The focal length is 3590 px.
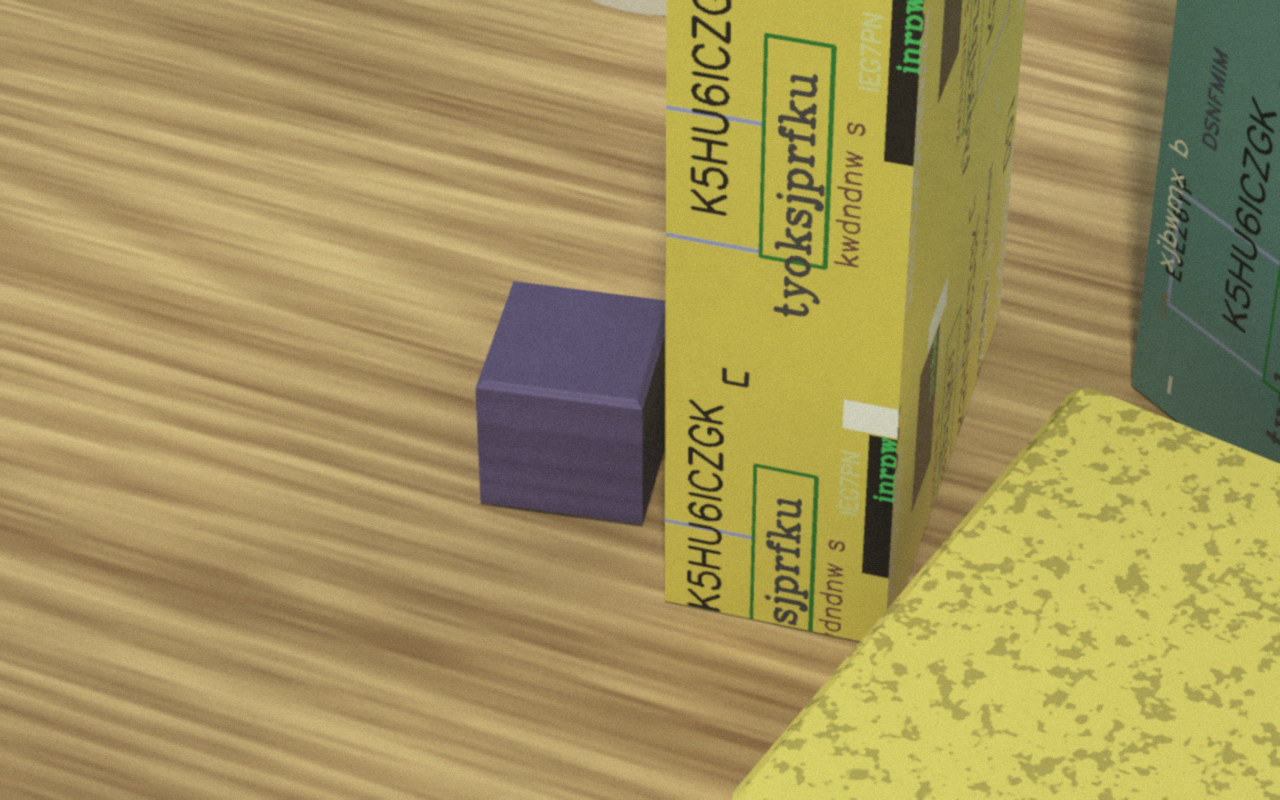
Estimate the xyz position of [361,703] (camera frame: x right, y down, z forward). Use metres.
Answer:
(-0.044, 0.047, 0.561)

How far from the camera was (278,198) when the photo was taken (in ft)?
2.15

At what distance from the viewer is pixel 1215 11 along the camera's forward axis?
1.822ft

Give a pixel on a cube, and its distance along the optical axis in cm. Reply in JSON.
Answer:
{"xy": [573, 403], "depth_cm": 57.5}

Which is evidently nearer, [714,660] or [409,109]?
[714,660]

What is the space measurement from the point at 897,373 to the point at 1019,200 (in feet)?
0.43

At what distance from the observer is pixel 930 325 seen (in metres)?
0.55

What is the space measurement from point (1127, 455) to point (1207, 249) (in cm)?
4.9

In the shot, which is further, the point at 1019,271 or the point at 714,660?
the point at 1019,271

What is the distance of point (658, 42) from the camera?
692mm

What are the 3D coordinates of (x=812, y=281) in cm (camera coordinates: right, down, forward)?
(2.5, -1.7, 52.4)

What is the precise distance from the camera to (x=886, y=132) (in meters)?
0.50

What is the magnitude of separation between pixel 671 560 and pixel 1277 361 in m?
0.10

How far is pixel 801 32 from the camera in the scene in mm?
496

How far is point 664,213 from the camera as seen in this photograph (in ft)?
2.14

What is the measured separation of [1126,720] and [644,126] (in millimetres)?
202

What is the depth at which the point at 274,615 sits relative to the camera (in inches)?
22.65

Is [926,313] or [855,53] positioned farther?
[926,313]
